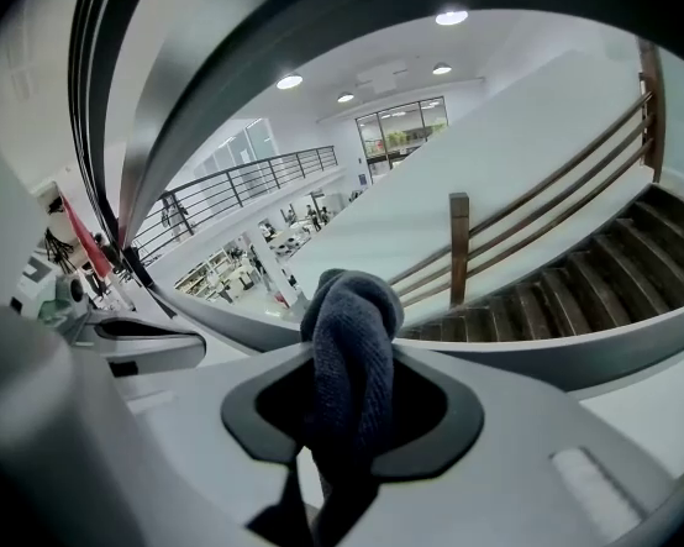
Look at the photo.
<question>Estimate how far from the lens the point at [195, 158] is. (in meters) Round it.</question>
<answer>about 5.7 metres</answer>
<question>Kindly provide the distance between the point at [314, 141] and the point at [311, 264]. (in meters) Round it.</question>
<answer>about 6.0 metres</answer>
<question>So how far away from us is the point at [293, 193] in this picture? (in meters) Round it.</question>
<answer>about 4.7 metres</answer>
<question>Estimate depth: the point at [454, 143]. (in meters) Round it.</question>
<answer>about 1.0 metres</answer>
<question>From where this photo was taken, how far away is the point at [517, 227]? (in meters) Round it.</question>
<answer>about 1.1 metres</answer>
